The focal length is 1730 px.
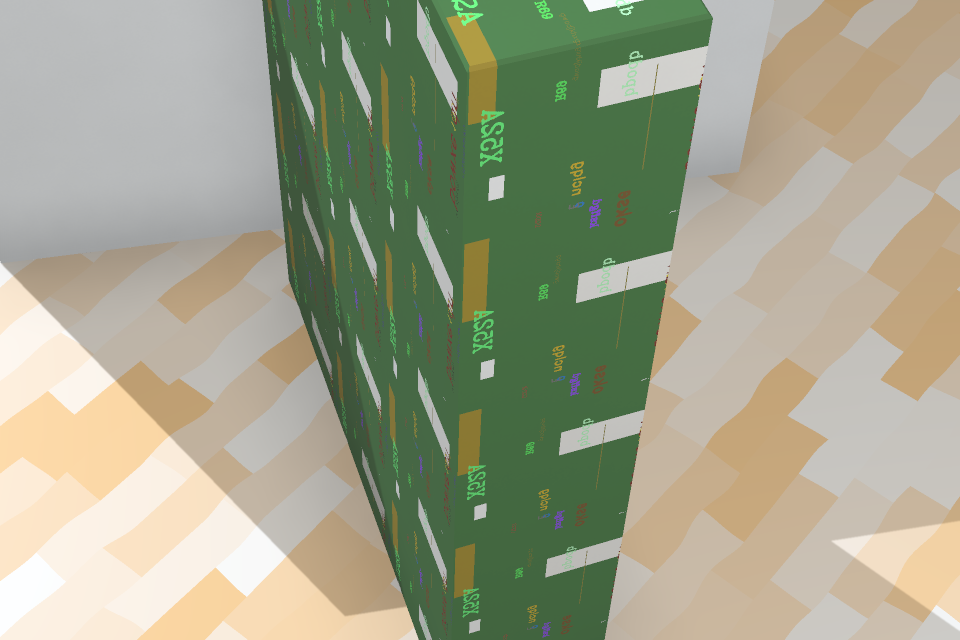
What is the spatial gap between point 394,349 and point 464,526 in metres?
0.055

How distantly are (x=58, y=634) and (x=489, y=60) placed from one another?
1.052ft

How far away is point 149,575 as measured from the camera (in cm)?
59.0

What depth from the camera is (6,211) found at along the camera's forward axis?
653 mm

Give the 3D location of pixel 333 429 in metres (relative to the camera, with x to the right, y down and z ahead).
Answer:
(-0.053, 0.040, 0.630)

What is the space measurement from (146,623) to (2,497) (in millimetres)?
75

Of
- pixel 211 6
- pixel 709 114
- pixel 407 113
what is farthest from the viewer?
pixel 709 114

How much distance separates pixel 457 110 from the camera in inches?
13.69

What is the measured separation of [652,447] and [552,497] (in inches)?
6.50

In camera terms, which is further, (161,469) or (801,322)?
(801,322)

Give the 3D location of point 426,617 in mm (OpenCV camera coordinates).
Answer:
(-17, 95, 549)

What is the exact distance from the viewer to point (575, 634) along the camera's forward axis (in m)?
0.540

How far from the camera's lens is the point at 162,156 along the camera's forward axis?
2.119 ft

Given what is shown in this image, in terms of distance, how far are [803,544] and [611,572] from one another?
116 mm

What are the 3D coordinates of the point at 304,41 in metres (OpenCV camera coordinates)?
(-0.051, -0.081, 0.502)

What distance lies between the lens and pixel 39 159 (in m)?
0.635

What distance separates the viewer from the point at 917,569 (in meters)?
0.600

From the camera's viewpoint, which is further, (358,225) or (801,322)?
(801,322)

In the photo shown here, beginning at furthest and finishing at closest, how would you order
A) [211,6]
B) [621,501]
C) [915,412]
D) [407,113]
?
[915,412] > [211,6] > [621,501] > [407,113]

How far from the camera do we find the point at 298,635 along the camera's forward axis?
22.75 inches

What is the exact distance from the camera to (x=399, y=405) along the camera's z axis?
50.0 centimetres

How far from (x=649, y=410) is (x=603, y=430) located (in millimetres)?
190

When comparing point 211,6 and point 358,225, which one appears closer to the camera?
point 358,225
